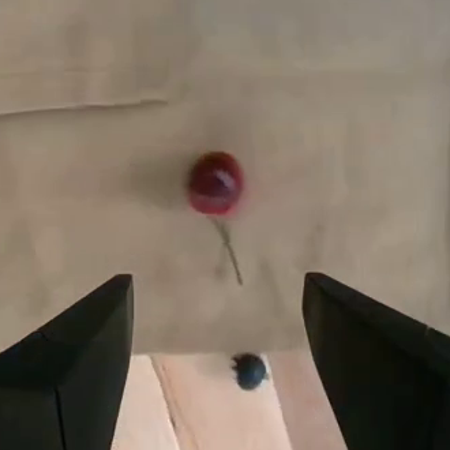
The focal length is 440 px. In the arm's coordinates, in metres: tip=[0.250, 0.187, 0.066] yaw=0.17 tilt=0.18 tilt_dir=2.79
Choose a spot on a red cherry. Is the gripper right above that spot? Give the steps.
Red cherry: at (217, 172)
Spot straight below the gripper: (236, 215)
Error right in the picture ≈ -0.007 m
Error up in the picture ≈ 0.019 m
Picture right, in the arm's axes = (cos(yaw), sin(yaw)) = (cos(0.17), sin(0.17)) = (0.986, 0.169)
Picture up, in the arm's axes = (-sin(yaw), cos(yaw)) = (-0.169, 0.986)
Move = error right * picture right + error up * picture up = -0.007 * (0.986, 0.169) + 0.019 * (-0.169, 0.986) = (-0.010, 0.018) m
Goal = tip + move = (0.250, 0.187) + (-0.010, 0.018) = (0.240, 0.205) m
Distance to move = sqrt((-0.010)^2 + 0.018^2) = 0.021 m
Lined up (within 0.02 m)? 0.021 >= 0.02, so no
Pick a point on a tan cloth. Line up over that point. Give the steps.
Tan cloth: at (329, 67)
Spot straight below the gripper: (236, 215)
Error right in the picture ≈ 0.031 m
Error up in the picture ≈ 0.057 m
Picture right, in the arm's axes = (cos(yaw), sin(yaw)) = (cos(0.17), sin(0.17)) = (0.986, 0.169)
Picture up, in the arm's axes = (-sin(yaw), cos(yaw)) = (-0.169, 0.986)
Move = error right * picture right + error up * picture up = 0.031 * (0.986, 0.169) + 0.057 * (-0.169, 0.986) = (0.021, 0.061) m
Goal = tip + move = (0.250, 0.187) + (0.021, 0.061) = (0.271, 0.248) m
Distance to move = sqrt(0.021^2 + 0.061^2) = 0.065 m
Already lined up (within 0.02 m)? 0.065 >= 0.02, so no
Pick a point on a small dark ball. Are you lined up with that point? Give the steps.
Small dark ball: at (250, 367)
Spot straight below the gripper: (236, 215)
Error right in the picture ≈ 0.009 m
Error up in the picture ≈ -0.070 m
Picture right, in the arm's axes = (cos(yaw), sin(yaw)) = (cos(0.17), sin(0.17)) = (0.986, 0.169)
Picture up, in the arm's axes = (-sin(yaw), cos(yaw)) = (-0.169, 0.986)
Move = error right * picture right + error up * picture up = 0.009 * (0.986, 0.169) + (-0.070) * (-0.169, 0.986) = (0.021, -0.067) m
Goal = tip + move = (0.250, 0.187) + (0.021, -0.067) = (0.271, 0.120) m
Distance to move = sqrt(0.021^2 + (-0.067)^2) = 0.070 m
Lined up (within 0.02 m)? 0.070 >= 0.02, so no
